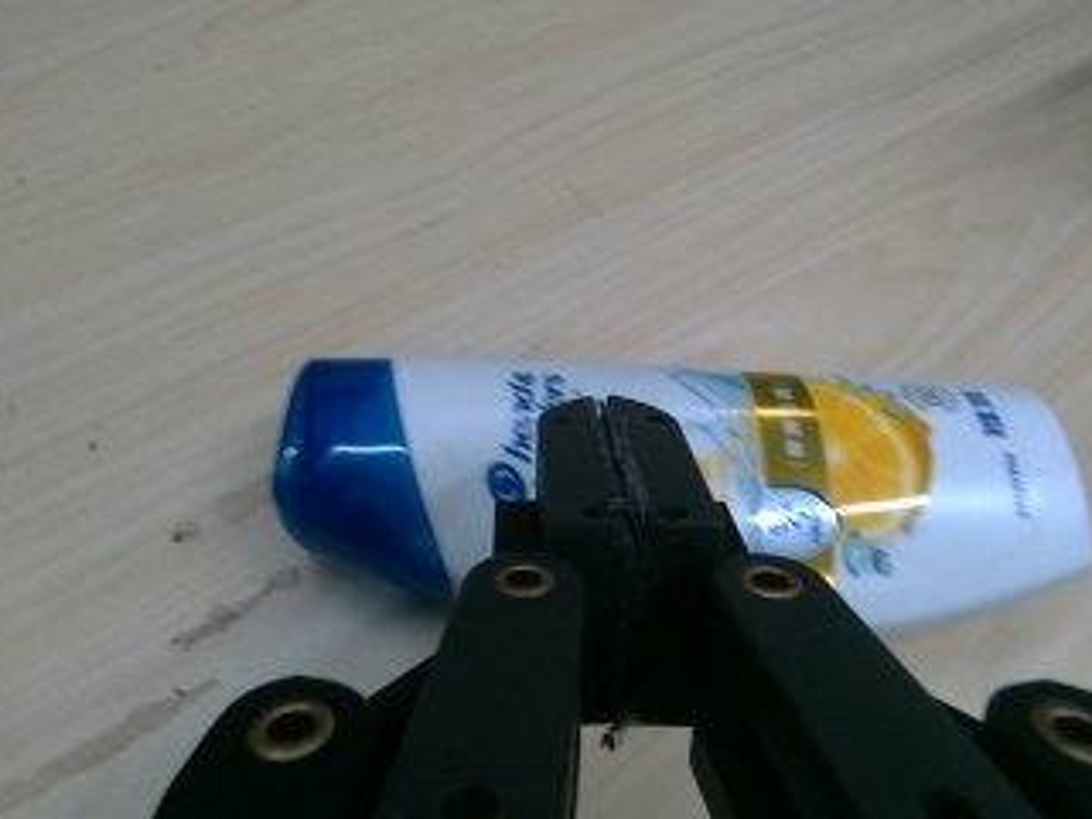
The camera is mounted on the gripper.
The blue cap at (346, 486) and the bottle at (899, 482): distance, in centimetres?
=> roughly 11.1 cm
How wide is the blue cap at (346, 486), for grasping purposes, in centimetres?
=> roughly 2.8 cm
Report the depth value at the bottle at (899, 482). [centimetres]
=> roughly 15.0 cm
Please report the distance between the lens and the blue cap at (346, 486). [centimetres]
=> roughly 14.7 cm
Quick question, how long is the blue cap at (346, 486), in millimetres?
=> roughly 47 mm
